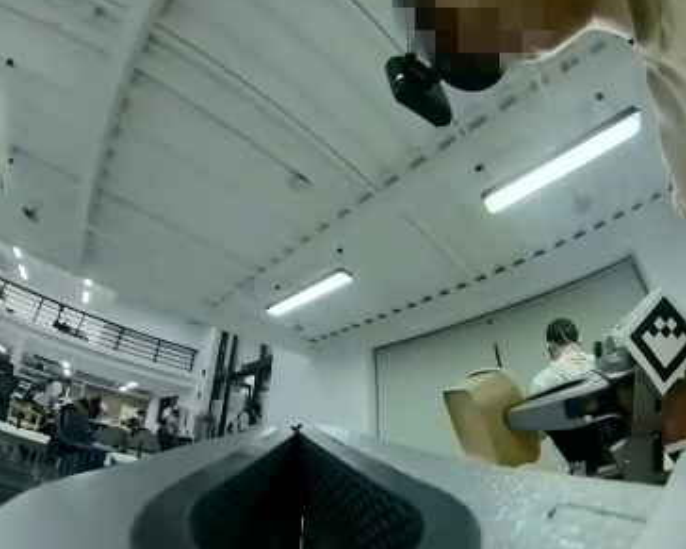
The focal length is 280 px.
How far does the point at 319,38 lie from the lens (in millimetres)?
1214

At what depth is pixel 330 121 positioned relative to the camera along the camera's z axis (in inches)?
63.94

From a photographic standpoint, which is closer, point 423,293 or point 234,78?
point 234,78

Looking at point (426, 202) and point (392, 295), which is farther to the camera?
point (392, 295)

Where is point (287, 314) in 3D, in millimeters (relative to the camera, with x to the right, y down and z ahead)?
(-762, 551, 3841)

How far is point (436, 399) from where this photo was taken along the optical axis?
3.448 m

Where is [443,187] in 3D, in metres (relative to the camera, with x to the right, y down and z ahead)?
(0.779, -0.660, 2.117)

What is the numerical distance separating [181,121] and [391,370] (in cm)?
377.2

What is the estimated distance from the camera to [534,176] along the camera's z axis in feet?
5.334

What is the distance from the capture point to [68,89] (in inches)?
43.16

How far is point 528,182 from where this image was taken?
1667mm

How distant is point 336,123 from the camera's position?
5.378 feet

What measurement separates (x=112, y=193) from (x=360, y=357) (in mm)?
3671

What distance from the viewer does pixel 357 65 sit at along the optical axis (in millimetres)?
1350

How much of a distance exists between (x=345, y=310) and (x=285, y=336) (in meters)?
1.170

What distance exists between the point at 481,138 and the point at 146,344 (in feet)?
21.187

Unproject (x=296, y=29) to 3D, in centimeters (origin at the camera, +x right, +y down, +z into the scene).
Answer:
(-18.9, -123.3, 116.0)

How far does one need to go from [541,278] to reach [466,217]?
1402 millimetres

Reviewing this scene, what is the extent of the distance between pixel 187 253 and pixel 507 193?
2.799m

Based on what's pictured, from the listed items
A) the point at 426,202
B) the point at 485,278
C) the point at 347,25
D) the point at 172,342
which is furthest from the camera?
the point at 172,342

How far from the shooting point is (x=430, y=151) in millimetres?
1860

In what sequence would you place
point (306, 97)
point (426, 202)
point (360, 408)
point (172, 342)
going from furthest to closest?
1. point (172, 342)
2. point (360, 408)
3. point (426, 202)
4. point (306, 97)

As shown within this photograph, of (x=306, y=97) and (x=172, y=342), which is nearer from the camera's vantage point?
(x=306, y=97)
